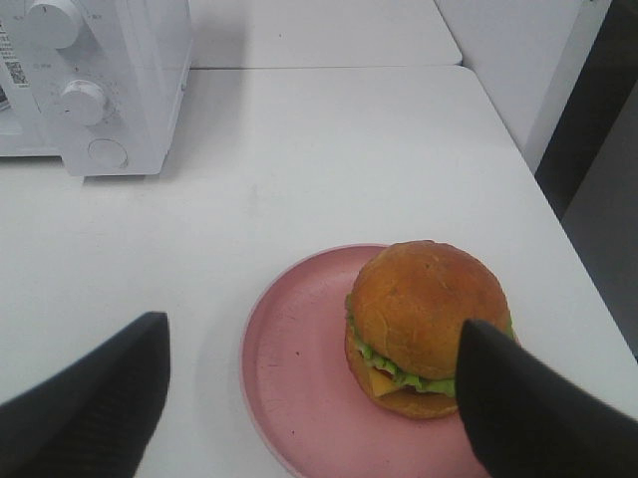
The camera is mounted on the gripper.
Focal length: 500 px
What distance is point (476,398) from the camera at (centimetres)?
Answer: 11 cm.
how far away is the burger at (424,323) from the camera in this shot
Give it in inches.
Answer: 12 in.
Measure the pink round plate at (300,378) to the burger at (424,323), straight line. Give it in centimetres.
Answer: 12 cm.
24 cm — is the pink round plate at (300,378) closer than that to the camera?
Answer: Nope.
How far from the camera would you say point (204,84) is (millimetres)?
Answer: 658 mm.
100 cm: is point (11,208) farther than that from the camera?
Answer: Nope.
